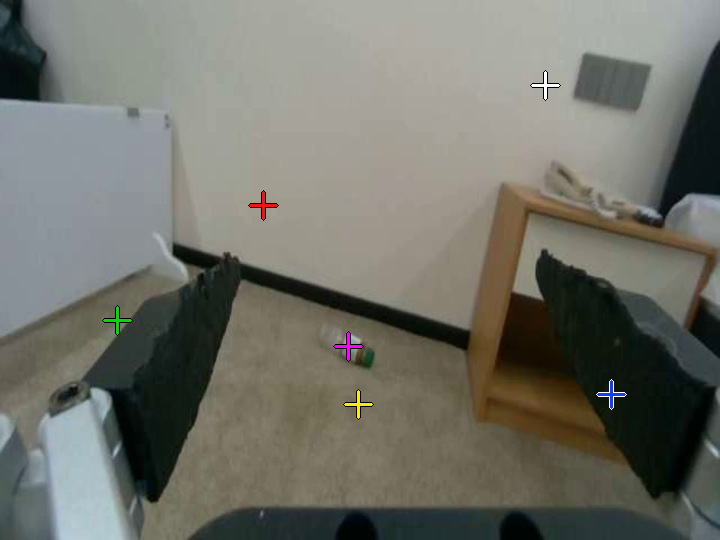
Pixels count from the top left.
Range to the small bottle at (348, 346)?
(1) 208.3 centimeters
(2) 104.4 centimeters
2
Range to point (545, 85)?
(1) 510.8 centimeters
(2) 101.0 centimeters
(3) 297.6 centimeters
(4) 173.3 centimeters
2
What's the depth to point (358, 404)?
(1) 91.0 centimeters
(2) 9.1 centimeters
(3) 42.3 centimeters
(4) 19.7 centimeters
1
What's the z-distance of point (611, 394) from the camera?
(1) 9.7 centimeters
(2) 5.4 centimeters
1
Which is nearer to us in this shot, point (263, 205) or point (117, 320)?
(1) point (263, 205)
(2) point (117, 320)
2
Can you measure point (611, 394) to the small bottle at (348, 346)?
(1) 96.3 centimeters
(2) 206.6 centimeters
1
